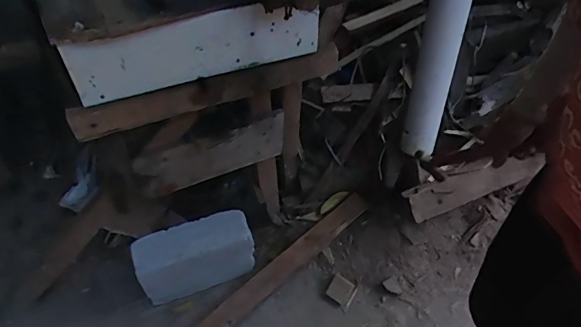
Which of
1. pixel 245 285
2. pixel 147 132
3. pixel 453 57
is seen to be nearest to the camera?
pixel 147 132

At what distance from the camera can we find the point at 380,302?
120.8 centimetres

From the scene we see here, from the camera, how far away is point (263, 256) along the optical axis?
48.44 inches

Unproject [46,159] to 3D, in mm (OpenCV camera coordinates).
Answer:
(-780, -12, 1443)

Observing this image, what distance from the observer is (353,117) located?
125.7cm

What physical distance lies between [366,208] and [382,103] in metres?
0.30

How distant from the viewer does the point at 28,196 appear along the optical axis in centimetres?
131.7

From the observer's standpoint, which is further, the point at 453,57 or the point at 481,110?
the point at 481,110

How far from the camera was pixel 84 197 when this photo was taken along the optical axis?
1282 millimetres

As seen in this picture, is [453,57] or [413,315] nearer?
[453,57]

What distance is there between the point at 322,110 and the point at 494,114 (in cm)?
47.5

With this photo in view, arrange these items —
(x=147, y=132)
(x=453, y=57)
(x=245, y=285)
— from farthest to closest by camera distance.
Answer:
(x=245, y=285) > (x=453, y=57) > (x=147, y=132)

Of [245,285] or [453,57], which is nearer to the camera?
[453,57]

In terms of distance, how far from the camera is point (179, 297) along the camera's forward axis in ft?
3.89

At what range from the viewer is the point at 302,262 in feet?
4.05

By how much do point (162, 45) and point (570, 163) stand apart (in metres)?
0.62

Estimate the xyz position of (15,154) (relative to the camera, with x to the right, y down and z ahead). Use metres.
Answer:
(-0.836, -0.027, 1.369)

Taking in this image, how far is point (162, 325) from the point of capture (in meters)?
1.12

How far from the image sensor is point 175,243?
42.37 inches

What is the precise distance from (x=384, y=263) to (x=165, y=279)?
0.58 m

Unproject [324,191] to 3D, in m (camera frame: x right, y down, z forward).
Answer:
(0.097, 0.079, 1.293)

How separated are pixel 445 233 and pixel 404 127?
320 millimetres
